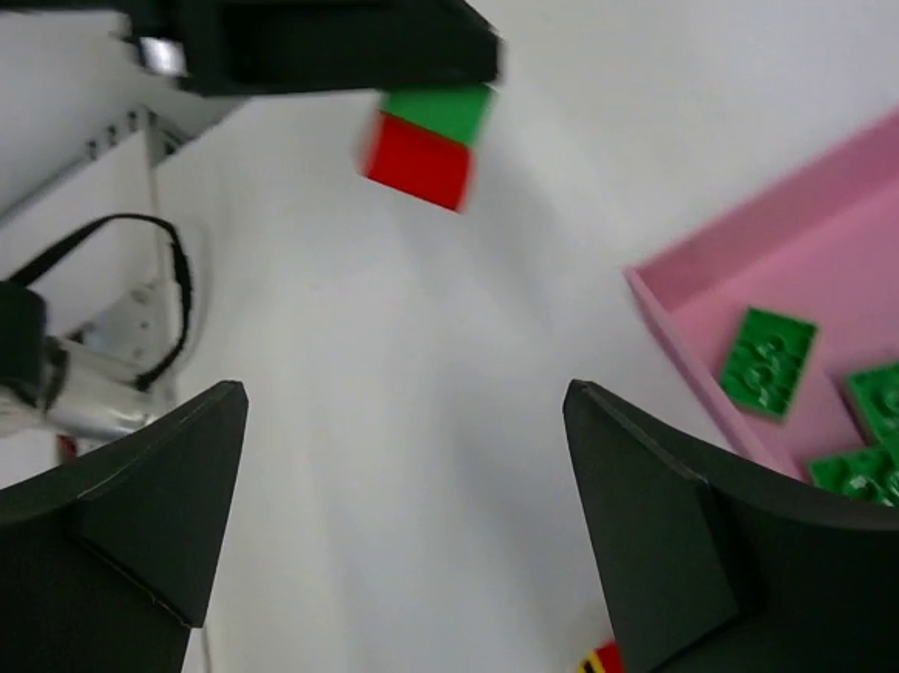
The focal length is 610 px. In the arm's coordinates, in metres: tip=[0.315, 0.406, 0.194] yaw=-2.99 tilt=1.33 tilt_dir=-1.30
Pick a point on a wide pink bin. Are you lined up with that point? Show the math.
Wide pink bin: pixel (811, 249)
Where the gripper would land if it went straight down: (575, 504)
Gap right in the picture ~ 0.137 m
Gap up in the picture ~ 0.116 m
Picture right, in the arm's axes = (cos(yaw), sin(yaw)) = (cos(-2.99), sin(-2.99)) = (-0.989, -0.151)
Picture up, in the arm's axes = (-sin(yaw), cos(yaw)) = (0.151, -0.989)
Move = gap right * picture right + gap up * picture up = 0.137 * (-0.989, -0.151) + 0.116 * (0.151, -0.989) = (-0.118, -0.135) m
New position = tip + move = (0.315, 0.406) + (-0.118, -0.135) = (0.197, 0.271) m
Length of the move = sqrt((-0.118)**2 + (-0.135)**2) = 0.179 m
Lined up (within 0.02 m)? 0.179 >= 0.02, so no
